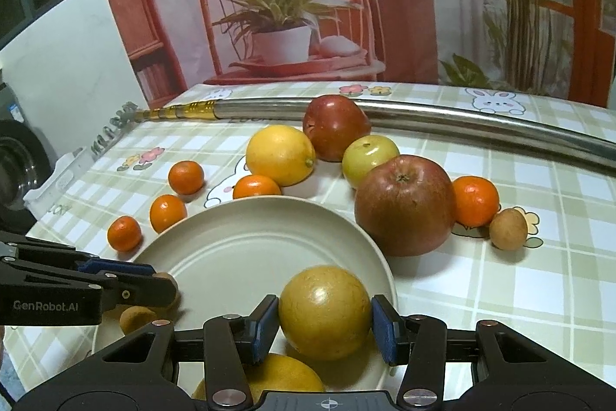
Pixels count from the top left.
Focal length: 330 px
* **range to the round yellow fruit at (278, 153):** 257 mm
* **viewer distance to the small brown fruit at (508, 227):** 186 mm
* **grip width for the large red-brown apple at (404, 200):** 62 mm
